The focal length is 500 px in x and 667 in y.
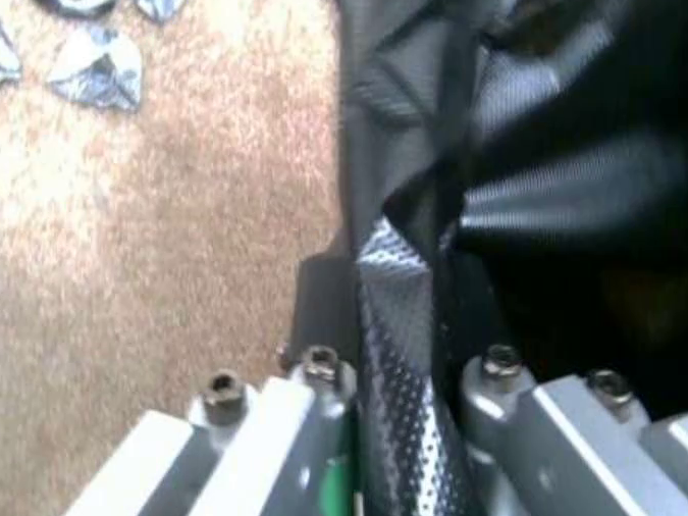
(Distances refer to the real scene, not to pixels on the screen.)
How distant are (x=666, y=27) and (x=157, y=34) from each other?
0.344 m

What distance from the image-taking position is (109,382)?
0.296 metres

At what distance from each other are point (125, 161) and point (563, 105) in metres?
0.292

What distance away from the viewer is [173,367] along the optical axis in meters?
0.311

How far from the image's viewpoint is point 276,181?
1.228ft

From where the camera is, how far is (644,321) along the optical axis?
0.557ft

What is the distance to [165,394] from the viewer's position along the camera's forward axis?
0.305 meters

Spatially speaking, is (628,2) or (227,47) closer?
(628,2)

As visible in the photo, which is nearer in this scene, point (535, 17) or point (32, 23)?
point (535, 17)

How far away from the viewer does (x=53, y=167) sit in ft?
1.059

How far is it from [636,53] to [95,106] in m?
0.330

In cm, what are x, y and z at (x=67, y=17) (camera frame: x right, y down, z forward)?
(-20.2, -13.1, 35.5)

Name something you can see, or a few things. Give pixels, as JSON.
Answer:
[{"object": "bag", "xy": [539, 125]}]

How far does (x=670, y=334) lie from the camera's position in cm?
16.6

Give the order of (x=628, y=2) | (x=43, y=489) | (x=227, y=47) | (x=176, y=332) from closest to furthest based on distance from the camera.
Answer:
(x=628, y=2)
(x=43, y=489)
(x=176, y=332)
(x=227, y=47)

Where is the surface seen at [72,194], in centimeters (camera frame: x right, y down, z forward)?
(-17.8, -3.1, 32.2)

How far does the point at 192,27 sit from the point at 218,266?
153 millimetres

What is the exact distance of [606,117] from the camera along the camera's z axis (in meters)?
0.144
